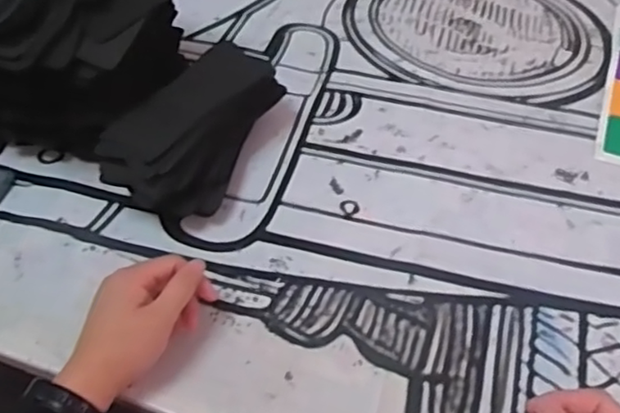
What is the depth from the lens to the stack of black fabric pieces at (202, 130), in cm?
68.8
